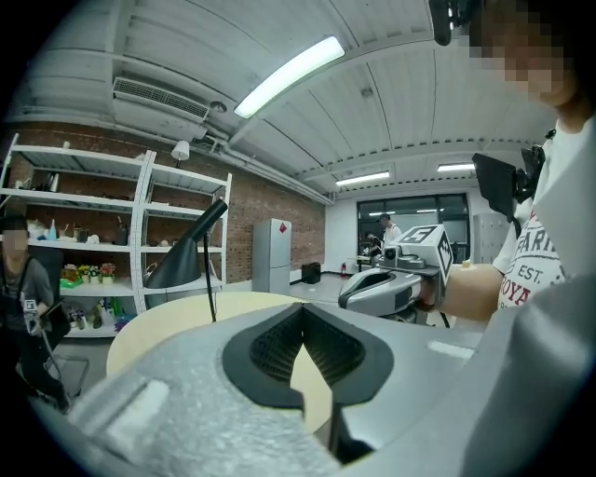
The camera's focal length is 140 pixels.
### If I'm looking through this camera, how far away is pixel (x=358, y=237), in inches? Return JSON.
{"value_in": 165.6}

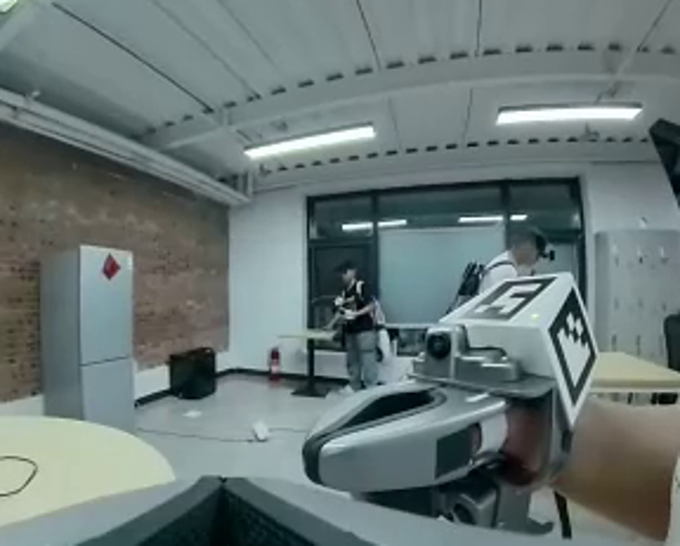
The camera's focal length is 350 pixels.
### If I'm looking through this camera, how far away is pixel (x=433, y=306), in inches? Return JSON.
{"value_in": 174.6}

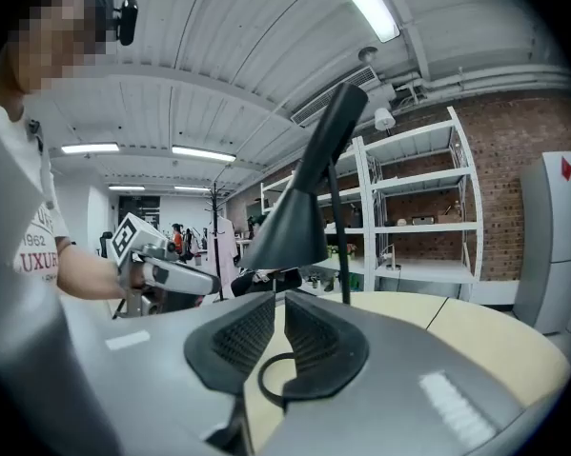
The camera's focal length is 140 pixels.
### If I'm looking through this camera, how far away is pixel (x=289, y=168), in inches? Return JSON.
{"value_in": 121.0}

